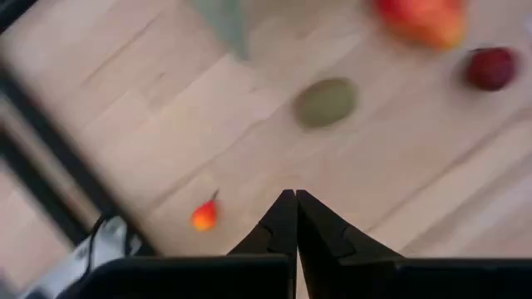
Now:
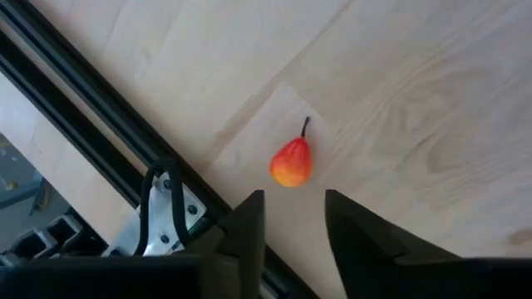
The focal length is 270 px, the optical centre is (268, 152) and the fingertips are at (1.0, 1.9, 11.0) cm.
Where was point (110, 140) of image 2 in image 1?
[62, 194]
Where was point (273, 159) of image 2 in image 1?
[193, 213]
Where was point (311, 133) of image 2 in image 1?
[217, 201]
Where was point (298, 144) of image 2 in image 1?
[209, 205]
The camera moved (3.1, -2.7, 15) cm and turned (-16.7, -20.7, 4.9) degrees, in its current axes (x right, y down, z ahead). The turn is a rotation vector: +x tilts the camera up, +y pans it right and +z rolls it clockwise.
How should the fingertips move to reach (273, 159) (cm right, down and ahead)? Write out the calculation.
Same point in image 1: (193, 213)
Lens distortion: small
With the camera's turn undone = (193, 213) rotated by (16.7, 20.7, -4.9) degrees = (295, 134)
Shift in y = 134 - 159 = -25 px
Pixels from centre = 134 - 152 = -18 px
Depth = (focal length · move down - pixels from centre · move ahead) / shift = (270 · (-2.7) - (-18) · 15) / (-25) = (-729 - (-270)) / (-25) = -459 / (-25) = 18.4 cm
Right of the camera = (x - centre x) · depth / focal length = (273 - 268) · 18.4 / 270 = 0.3 cm
Down from the camera = (y - centre y) · depth / focal length = (159 - 152) · 18.4 / 270 = 0.5 cm
From the fingertips = (right, down, depth) - fingertips = (0.3, 0.5, 18.4) - (1.0, 1.9, 11.0) = (-0.7, -1.4, 7.4) cm
Is that point where the fingertips would close? no
